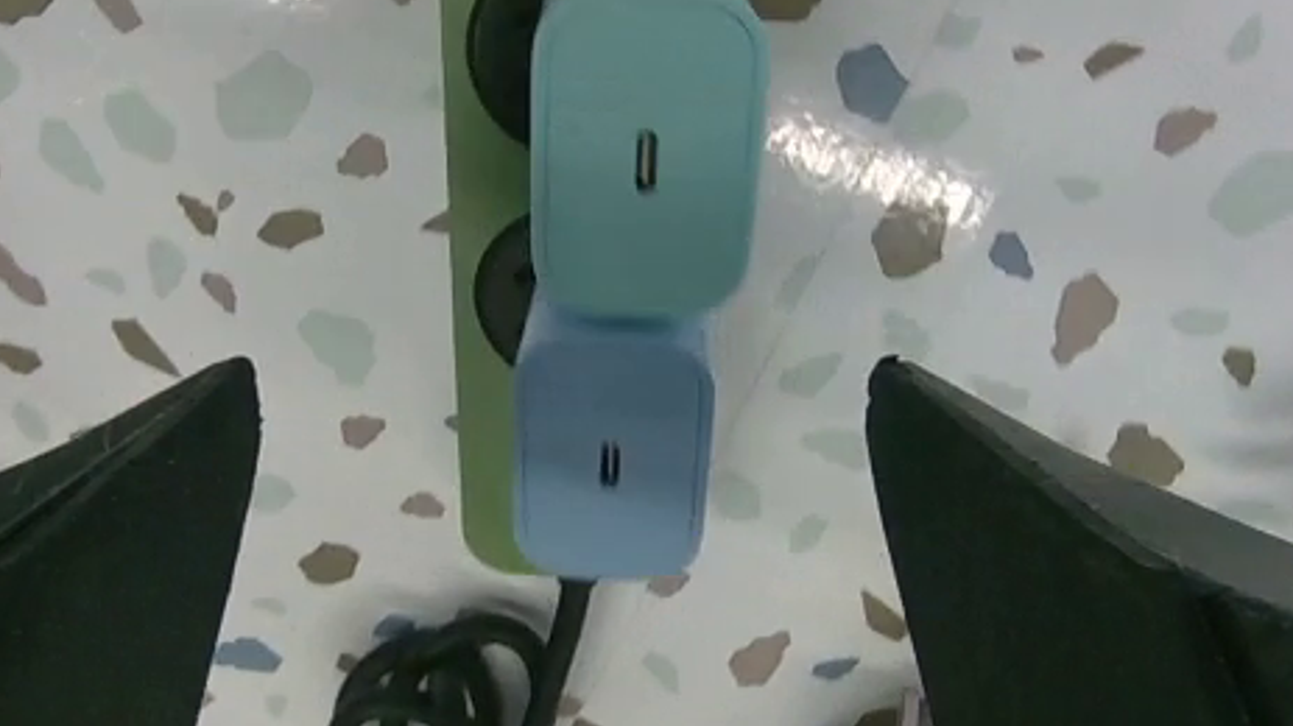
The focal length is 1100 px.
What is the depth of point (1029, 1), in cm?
19.2
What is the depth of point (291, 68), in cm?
20.7
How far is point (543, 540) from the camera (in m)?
0.159
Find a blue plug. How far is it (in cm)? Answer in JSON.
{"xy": [612, 395], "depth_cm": 14.7}
